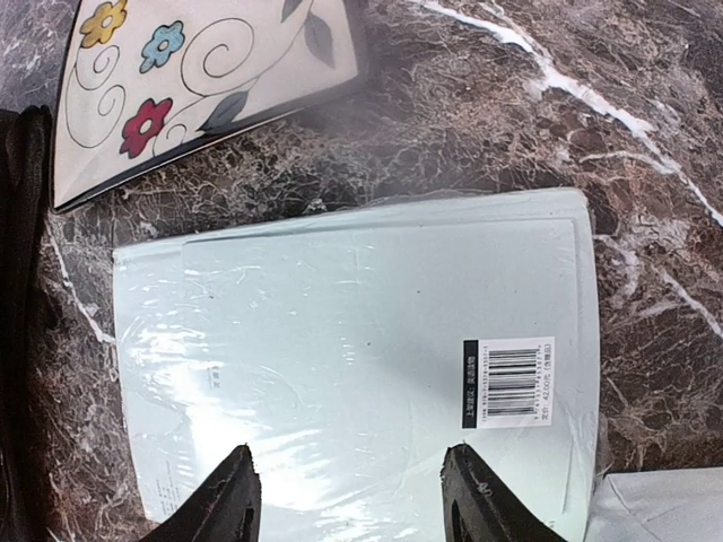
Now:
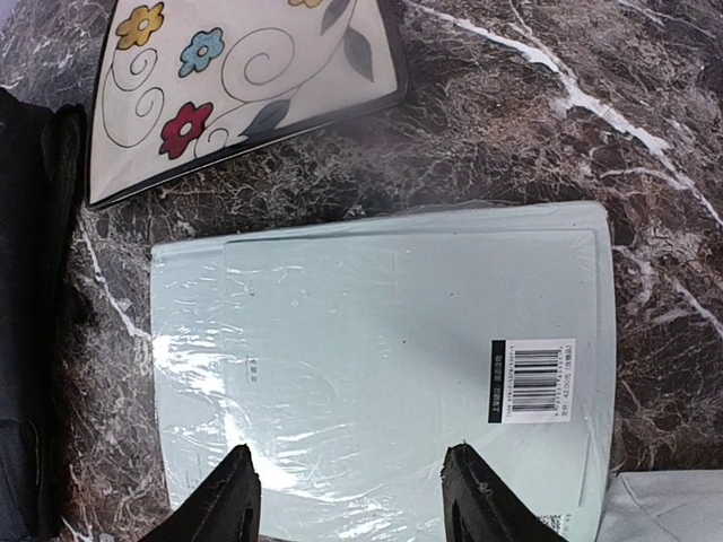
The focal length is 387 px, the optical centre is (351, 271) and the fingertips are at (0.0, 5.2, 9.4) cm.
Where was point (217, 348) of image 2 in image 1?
[179, 353]
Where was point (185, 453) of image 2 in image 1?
[155, 461]
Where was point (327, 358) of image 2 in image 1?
[289, 362]
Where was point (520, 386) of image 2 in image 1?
[495, 389]
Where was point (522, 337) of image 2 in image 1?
[496, 336]
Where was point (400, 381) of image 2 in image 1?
[366, 385]
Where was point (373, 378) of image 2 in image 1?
[338, 383]
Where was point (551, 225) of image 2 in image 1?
[527, 214]
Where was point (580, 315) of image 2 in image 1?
[559, 311]
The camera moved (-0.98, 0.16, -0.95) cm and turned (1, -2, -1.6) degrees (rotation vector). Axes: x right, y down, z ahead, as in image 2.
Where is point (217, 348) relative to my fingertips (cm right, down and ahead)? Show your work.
Match in image 1: (179, 353)
Lens distortion: too large to triangulate
Estimated depth ≈ 17.0 cm
Right of the camera ≈ -6.2 cm
Down from the camera ≈ 3.6 cm
From the fingertips = (right, down, depth) - fingertips = (-6.2, 3.6, 17.0) - (0.0, 5.2, 9.4) = (-6.2, -1.6, 7.6) cm
Between the fingers? no
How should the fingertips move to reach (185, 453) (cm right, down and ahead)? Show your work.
Match in image 1: (155, 461)
Lens distortion: too large to triangulate
Estimated depth ≈ 17.3 cm
Right of the camera ≈ -8.6 cm
Down from the camera ≈ 9.4 cm
From the fingertips = (right, down, depth) - fingertips = (-8.6, 9.4, 17.3) - (0.0, 5.2, 9.4) = (-8.6, 4.2, 7.9) cm
Between the fingers? no
